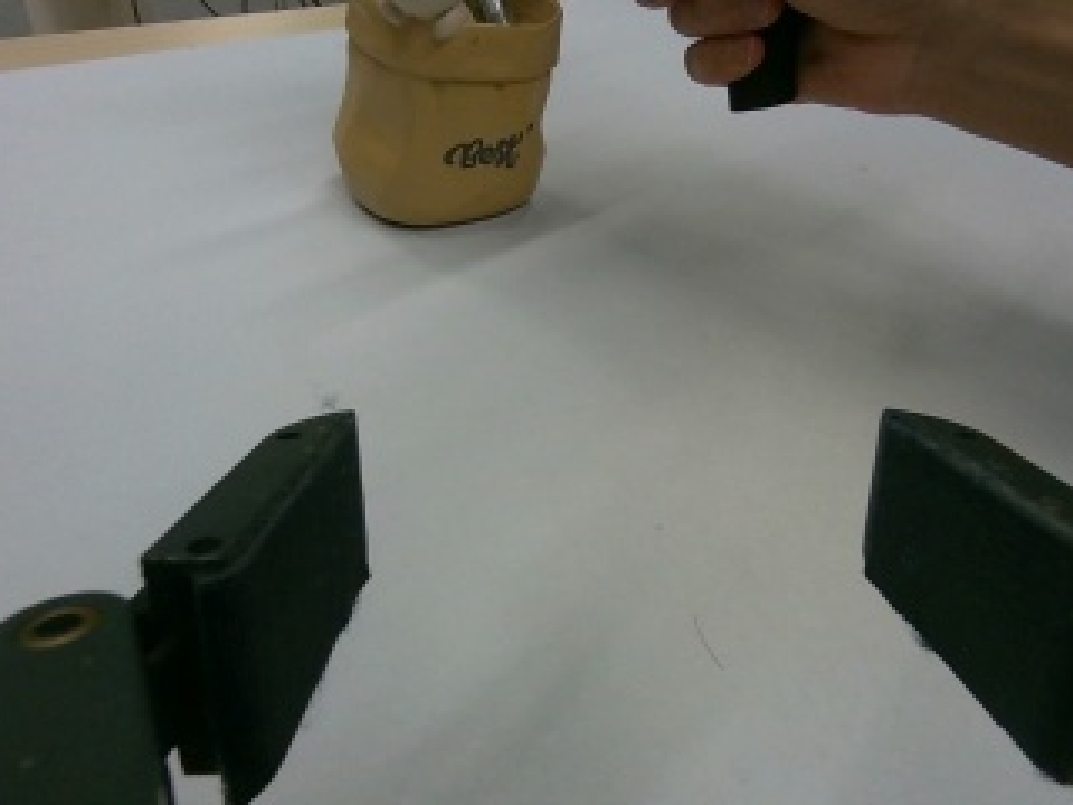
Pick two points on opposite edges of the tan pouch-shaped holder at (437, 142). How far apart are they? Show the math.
Real span: about 7.6 cm
Opposite edges: (340, 112), (541, 112)
Apparent span = 541 - 340 = 201 px
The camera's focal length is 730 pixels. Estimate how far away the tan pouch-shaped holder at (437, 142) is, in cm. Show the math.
Depth = focal length * real span / apparent span = 730 * 7.6 / 201 = 27.6 cm
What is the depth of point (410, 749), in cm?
14.7
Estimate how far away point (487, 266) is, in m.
0.28
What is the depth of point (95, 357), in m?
0.21
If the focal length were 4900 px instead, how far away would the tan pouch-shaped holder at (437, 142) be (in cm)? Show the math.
Depth = focal length * real span / apparent span = 4900 * 7.6 / 201 = 185.3 cm
